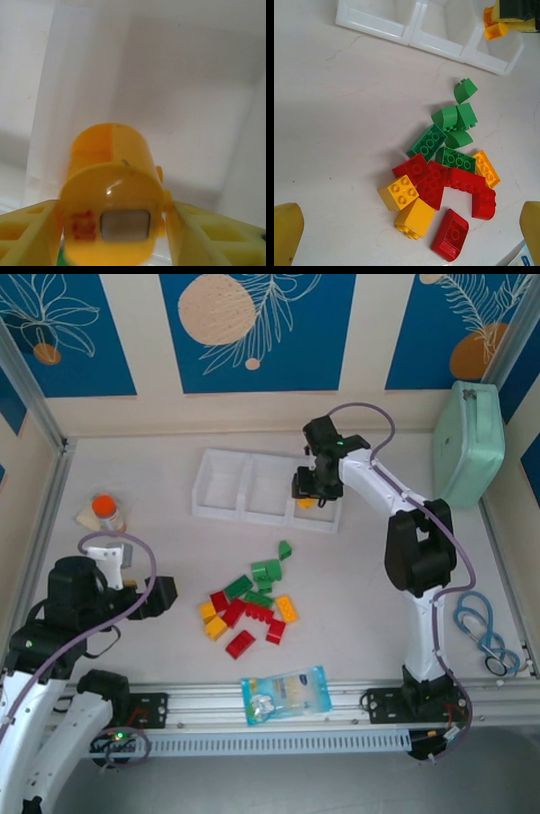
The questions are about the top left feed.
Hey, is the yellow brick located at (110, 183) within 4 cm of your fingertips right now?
yes
